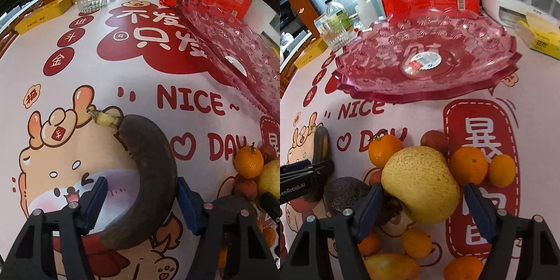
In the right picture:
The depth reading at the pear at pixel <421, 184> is 9.0 centimeters.
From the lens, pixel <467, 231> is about 12.4 centimeters away.
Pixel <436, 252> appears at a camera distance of 12.1 centimeters.
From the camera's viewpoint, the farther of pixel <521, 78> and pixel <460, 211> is pixel <521, 78>.
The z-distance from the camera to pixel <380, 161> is 14.0 centimeters.
